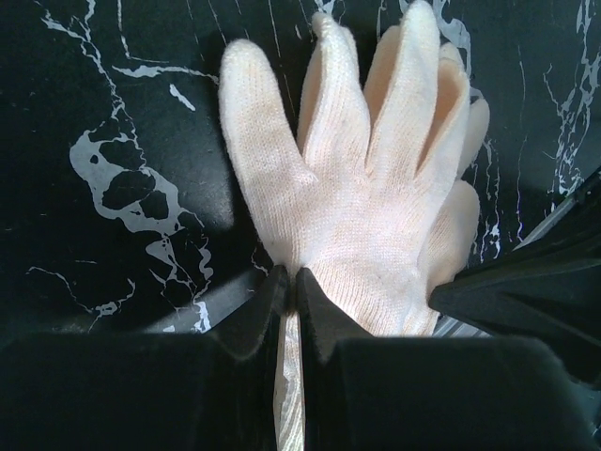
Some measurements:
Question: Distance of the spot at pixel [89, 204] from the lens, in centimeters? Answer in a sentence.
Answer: The spot at pixel [89, 204] sits 11.7 cm from the camera.

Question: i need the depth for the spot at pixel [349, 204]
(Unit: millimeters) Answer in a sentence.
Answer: The spot at pixel [349, 204] is at a depth of 156 mm.

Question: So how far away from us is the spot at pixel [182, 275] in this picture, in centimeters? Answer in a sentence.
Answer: The distance between the lens and the spot at pixel [182, 275] is 14.2 cm.

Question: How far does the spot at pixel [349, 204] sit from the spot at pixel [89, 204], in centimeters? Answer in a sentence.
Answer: In the real scene, the spot at pixel [89, 204] and the spot at pixel [349, 204] are separated by 9.7 cm, point to point.

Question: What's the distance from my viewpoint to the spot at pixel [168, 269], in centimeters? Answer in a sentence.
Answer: From the lens, the spot at pixel [168, 269] is about 13.8 cm away.

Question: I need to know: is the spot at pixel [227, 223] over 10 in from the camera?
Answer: No

